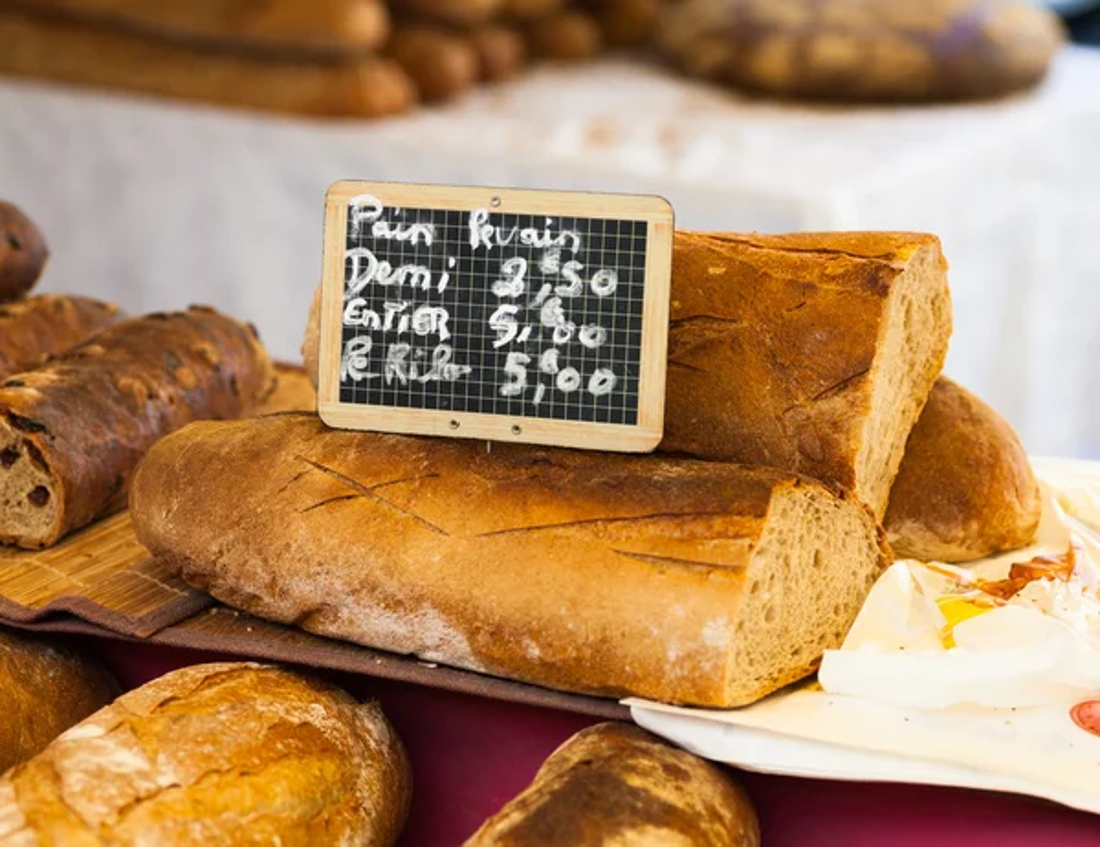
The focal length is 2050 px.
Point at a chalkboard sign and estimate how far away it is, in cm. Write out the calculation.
Pixel: (495, 314)
Edges: (323, 299), (664, 329)
Size in pixels = √((664 − 323)² + (329 − 299)²) = 342 px
Real size ≈ 13.5 cm
Depth = focal length × real size / size in pixels = 2050 × 13.5 / 342 = 80.9 cm
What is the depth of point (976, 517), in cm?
87.0
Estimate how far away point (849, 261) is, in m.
0.82
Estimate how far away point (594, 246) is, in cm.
79.8
